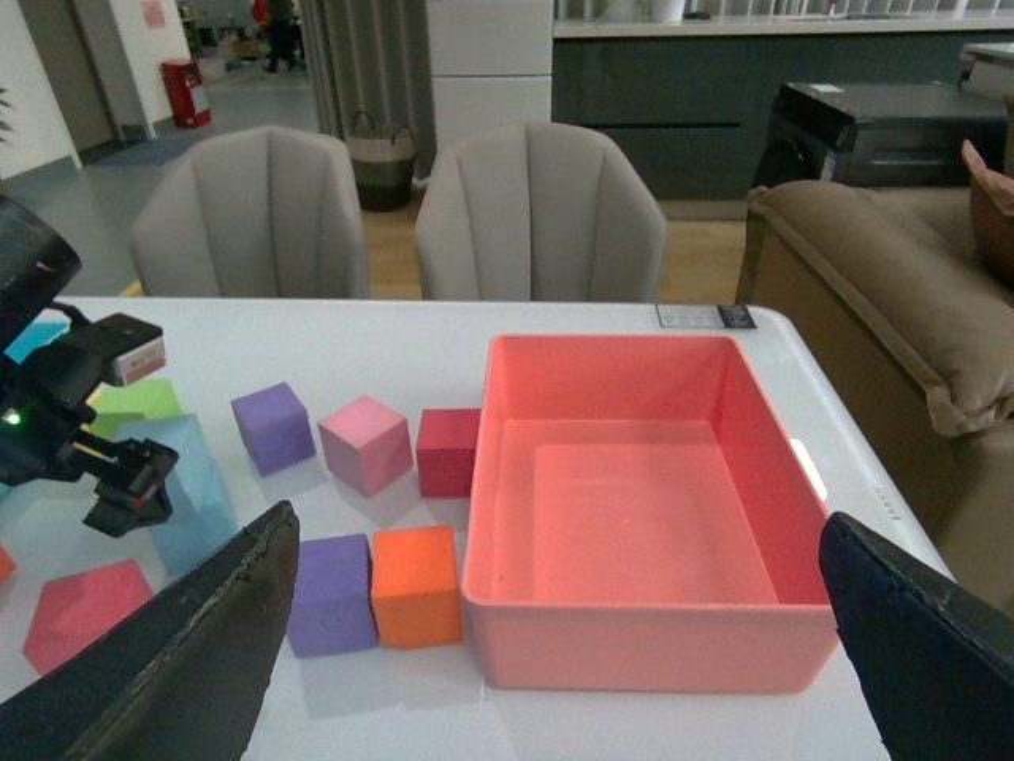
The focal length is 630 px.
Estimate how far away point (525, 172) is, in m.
1.069
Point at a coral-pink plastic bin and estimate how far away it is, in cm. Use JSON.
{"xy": [650, 516], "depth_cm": 56.4}
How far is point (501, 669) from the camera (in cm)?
41.8
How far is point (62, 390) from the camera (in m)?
0.361
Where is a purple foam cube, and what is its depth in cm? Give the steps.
Pixel: (333, 619)
Edge pixels: (323, 539), (334, 653)
Size in pixels = √((334 − 323)² + (653 − 539)²) = 115 px
Actual size ≈ 8.1 cm
Distance = focal length × actual size ÷ size in pixels = 630 × 8.1 ÷ 115 = 44.4 cm
